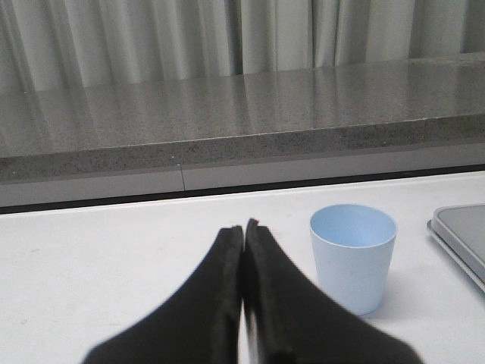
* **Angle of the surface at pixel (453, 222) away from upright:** 89°
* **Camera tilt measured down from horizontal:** 25°
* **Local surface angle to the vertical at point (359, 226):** 8°
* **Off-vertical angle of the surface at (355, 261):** 6°
